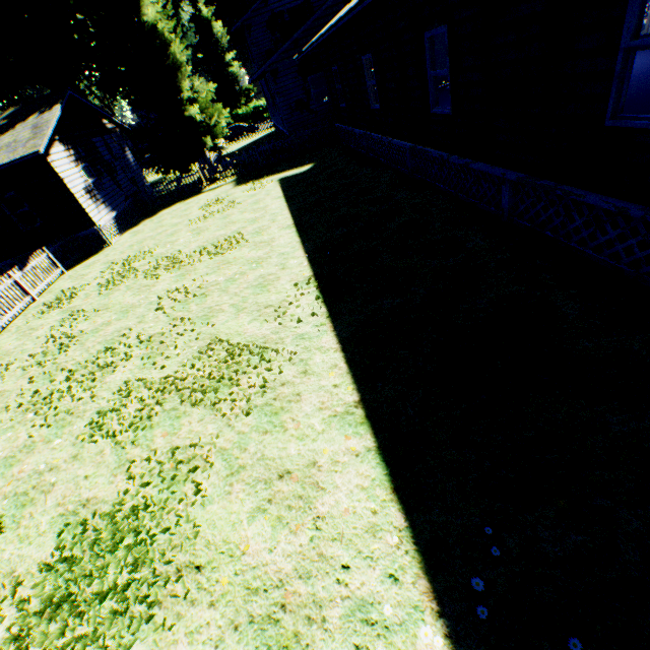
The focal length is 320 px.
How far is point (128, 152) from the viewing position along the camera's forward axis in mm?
22422

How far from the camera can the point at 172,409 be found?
551 cm

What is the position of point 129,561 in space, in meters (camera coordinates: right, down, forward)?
(-2.18, 2.63, 3.62)

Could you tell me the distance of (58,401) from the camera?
22.2ft

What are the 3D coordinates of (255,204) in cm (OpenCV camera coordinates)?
(-307, -531, 1435)

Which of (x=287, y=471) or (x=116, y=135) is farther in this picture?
(x=116, y=135)

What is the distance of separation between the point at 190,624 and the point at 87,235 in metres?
18.2

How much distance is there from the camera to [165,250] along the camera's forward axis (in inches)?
513

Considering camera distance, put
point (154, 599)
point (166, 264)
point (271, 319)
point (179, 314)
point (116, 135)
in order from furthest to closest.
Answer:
1. point (116, 135)
2. point (166, 264)
3. point (179, 314)
4. point (271, 319)
5. point (154, 599)

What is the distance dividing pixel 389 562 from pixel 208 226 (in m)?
13.7

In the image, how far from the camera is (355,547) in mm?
3160

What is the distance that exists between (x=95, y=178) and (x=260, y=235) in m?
12.6

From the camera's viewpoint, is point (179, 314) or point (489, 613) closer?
point (489, 613)

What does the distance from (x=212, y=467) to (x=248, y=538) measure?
1153 mm

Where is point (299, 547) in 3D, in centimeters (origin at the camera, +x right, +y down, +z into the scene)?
(-26, 227, 331)

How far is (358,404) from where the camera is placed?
4453 millimetres

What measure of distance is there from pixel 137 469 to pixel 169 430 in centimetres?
66

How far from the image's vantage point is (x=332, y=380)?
4.94 m

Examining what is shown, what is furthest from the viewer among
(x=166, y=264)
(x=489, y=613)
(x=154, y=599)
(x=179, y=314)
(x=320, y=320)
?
(x=166, y=264)

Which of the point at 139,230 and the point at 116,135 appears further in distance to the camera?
the point at 116,135

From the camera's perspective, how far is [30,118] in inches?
597

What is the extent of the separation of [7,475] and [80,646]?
380 cm

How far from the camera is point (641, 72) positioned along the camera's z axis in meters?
8.96
